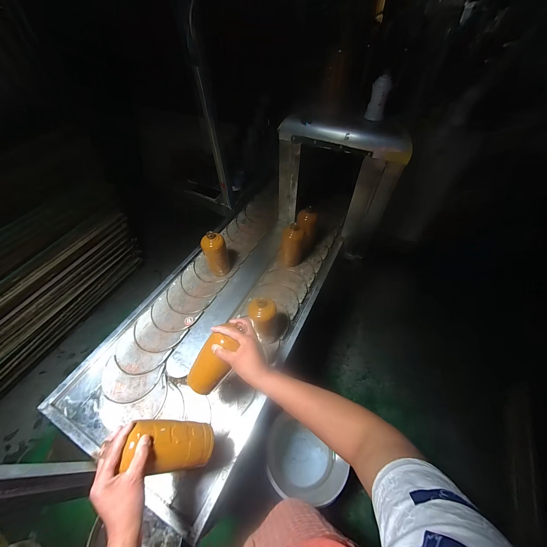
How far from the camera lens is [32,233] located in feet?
3.86

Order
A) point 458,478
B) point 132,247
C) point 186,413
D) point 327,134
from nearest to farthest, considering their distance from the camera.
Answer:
point 186,413, point 327,134, point 458,478, point 132,247

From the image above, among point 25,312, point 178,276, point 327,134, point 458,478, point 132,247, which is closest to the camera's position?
point 327,134

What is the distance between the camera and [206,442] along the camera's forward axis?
0.47m

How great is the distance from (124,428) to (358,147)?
890 mm

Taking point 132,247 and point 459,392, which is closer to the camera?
point 459,392

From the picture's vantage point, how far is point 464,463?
109.0 cm

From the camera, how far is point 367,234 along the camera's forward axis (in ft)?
3.19

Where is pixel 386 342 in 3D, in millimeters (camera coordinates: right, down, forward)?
(666, 408, 1405)

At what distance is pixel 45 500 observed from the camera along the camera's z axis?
1.04 m

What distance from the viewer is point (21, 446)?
1165mm

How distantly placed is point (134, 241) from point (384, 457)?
1820 mm

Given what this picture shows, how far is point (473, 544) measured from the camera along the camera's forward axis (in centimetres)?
16.3

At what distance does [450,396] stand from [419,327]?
34.6 cm

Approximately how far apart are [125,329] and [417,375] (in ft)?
4.69

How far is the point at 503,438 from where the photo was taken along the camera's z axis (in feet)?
3.32

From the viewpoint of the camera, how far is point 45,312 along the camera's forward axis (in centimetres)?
132.1

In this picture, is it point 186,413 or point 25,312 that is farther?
point 25,312

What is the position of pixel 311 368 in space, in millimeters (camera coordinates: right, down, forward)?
(231, 582, 1465)

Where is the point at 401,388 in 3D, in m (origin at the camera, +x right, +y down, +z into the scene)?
(0.712, 0.639, 1.329)

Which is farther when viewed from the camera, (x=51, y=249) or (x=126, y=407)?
(x=51, y=249)

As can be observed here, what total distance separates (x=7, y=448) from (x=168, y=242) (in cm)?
135.5

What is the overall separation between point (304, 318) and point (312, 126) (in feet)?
2.04
